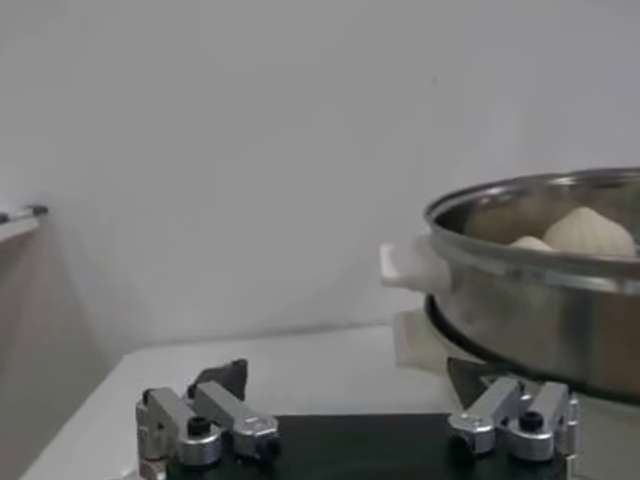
What's the minimum gripper opening that fits around the handle @ [415, 268]?

1.7 in

What's the length of the vector from the handle @ [415, 268] to the cream-white baozi @ [587, 233]?

6.5 in

distance from camera to the cream-white baozi @ [587, 233]?

15.5 in

